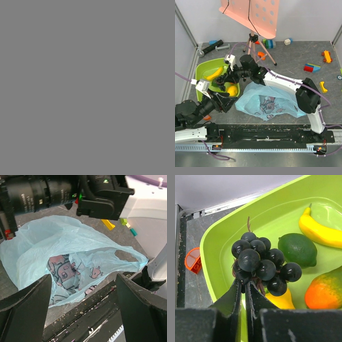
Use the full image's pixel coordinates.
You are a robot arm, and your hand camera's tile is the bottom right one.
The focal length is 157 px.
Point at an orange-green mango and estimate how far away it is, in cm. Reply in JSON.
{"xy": [335, 285], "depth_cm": 26.1}
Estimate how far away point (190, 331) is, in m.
0.031
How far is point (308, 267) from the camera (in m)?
0.338
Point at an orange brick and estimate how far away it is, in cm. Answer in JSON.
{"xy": [193, 260], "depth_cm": 38.3}
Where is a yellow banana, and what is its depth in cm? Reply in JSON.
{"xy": [331, 235], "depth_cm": 31.9}
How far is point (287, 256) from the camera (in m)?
0.314
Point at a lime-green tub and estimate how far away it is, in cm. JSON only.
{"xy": [215, 247], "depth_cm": 36.9}
